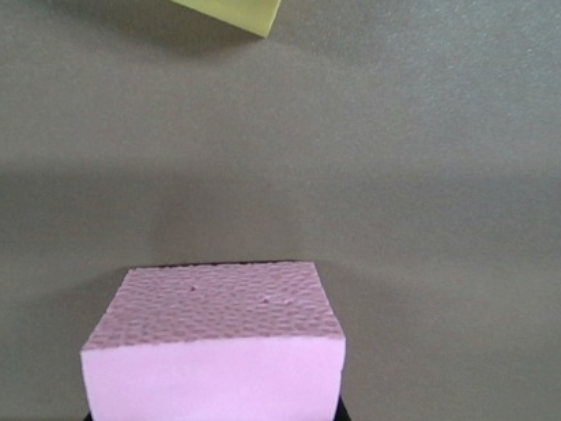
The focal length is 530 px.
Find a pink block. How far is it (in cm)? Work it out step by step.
Position in the image: (214, 363)
Edge pixels: (87, 395), (338, 395)
Apparent size = 338 - 87 = 251 px
True size ~ 5.6 cm
Distance = focal length * true size / apparent size = 530 * 5.6 / 251 = 11.8 cm
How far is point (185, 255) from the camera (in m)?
0.180
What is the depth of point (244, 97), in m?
0.172
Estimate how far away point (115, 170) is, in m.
0.175
